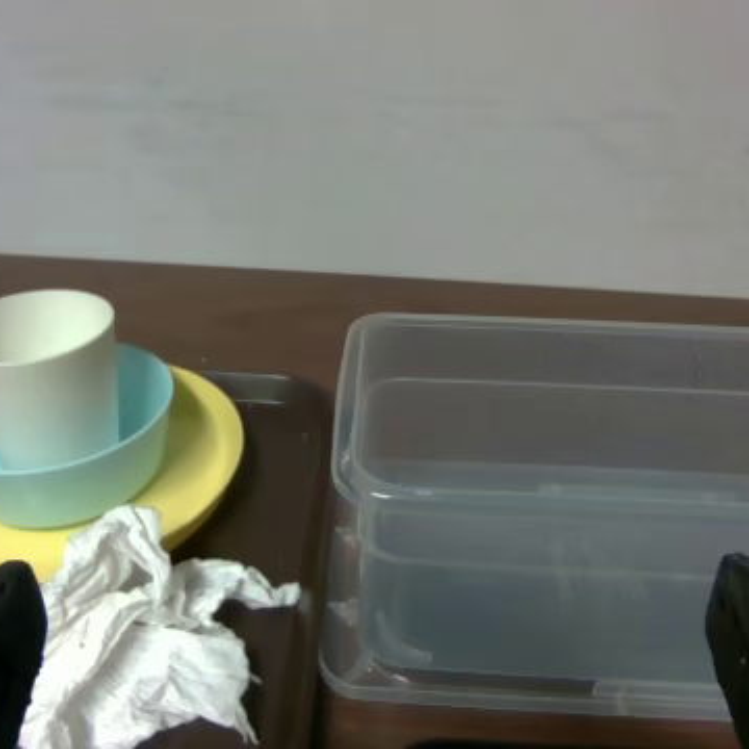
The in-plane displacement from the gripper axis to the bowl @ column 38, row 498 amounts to 14.5 centimetres to the left and 10.4 centimetres down.
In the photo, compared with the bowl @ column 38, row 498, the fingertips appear lower.
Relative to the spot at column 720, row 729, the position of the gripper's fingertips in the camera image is higher.
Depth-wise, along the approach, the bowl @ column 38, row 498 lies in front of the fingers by 17.6 centimetres.
